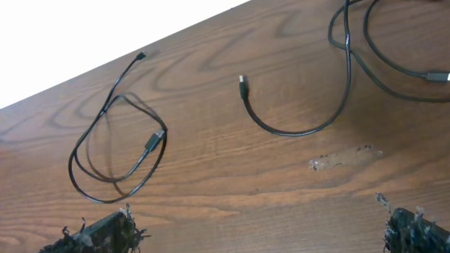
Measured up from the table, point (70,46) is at 64 mm.
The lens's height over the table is 308 mm.
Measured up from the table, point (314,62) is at 0 mm.
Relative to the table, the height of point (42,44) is 90 mm.
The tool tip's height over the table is 214 mm.
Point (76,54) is 44 mm above the table.
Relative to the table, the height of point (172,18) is 28 mm.
